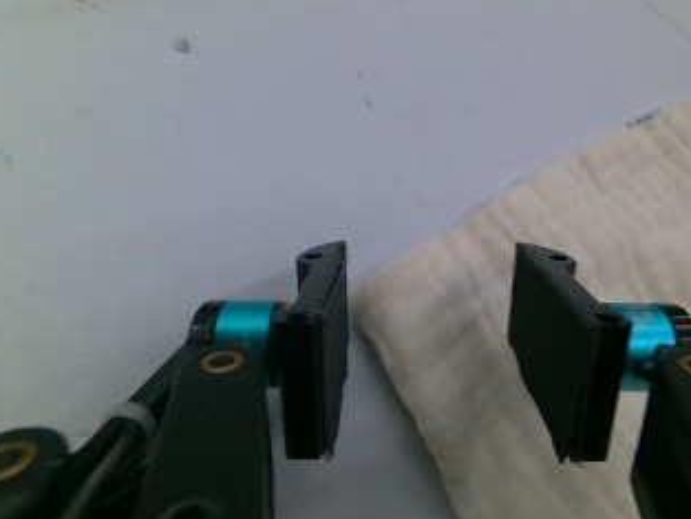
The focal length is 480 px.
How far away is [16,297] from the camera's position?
10.6 cm

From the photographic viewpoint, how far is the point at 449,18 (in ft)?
0.575

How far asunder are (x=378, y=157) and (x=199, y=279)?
0.060 m

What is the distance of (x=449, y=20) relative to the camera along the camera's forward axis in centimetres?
17.5

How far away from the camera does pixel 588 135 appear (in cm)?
15.4

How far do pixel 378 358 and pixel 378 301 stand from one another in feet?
0.046

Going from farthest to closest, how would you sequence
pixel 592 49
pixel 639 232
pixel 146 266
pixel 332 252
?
1. pixel 592 49
2. pixel 639 232
3. pixel 146 266
4. pixel 332 252

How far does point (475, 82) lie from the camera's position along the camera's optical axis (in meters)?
0.160

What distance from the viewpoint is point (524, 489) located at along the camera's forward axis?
0.098 metres

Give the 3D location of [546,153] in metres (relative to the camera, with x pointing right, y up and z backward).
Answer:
(0.064, 0.034, -0.147)

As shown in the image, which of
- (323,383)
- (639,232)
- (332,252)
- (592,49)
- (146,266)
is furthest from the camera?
(592,49)

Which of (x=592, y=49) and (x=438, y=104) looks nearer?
(x=438, y=104)

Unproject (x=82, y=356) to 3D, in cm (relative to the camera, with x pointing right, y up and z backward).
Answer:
(-5.3, -2.0, -10.2)

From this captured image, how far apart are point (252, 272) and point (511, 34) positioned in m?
0.136

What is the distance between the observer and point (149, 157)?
0.128 m

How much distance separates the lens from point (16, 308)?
105 mm

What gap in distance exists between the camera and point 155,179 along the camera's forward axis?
0.410ft

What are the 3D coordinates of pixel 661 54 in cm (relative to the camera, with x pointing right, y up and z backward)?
(12.9, 8.4, -18.5)

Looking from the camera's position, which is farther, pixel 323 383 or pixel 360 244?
pixel 360 244

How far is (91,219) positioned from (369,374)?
0.244ft

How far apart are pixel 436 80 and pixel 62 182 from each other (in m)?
0.112

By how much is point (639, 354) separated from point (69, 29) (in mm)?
169

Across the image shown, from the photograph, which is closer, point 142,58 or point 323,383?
point 323,383
